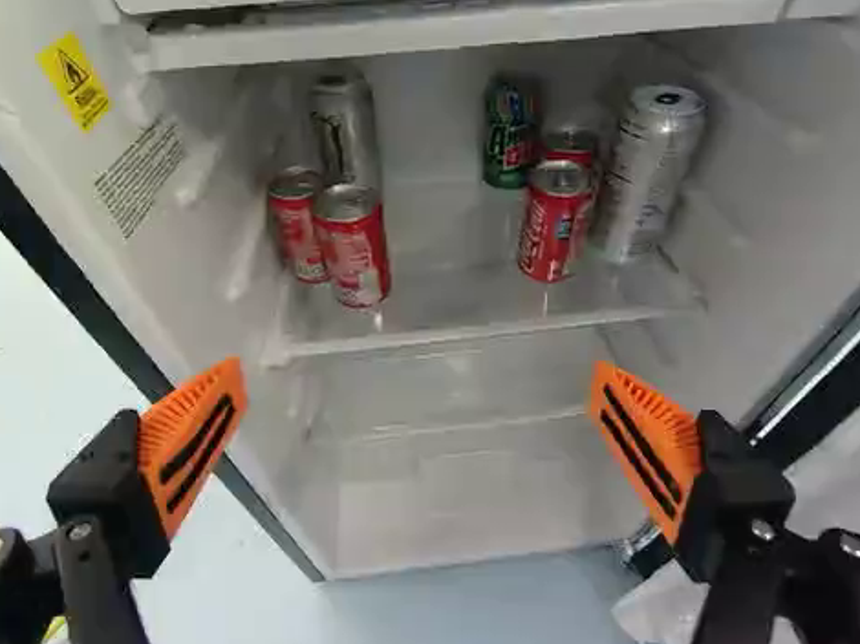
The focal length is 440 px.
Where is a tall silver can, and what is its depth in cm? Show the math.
Pixel: (341, 107)
Edges: (318, 135), (376, 129)
Size in the image = √((376 - 318)² + (135 - 129)²) = 58 px
Actual size ≈ 5.9 cm
Depth = focal length · actual size / size in the image = 440 · 5.9 / 58 = 44.8 cm
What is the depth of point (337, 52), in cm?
22.9
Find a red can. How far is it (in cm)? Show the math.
Pixel: (557, 216)
Edges: (546, 280), (566, 161)
Size in the image = √((566 - 546)² + (280 - 161)²) = 121 px
Actual size ≈ 11.0 cm
Depth = focal length · actual size / size in the image = 440 · 11.0 / 121 = 40.0 cm
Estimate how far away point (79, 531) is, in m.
0.101
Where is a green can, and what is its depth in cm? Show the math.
Pixel: (513, 94)
Edges: (508, 188), (514, 76)
Size in the image = √((514 - 508)² + (188 - 76)²) = 112 px
Actual size ≈ 12.4 cm
Depth = focal length · actual size / size in the image = 440 · 12.4 / 112 = 48.7 cm
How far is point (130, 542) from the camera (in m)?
0.110
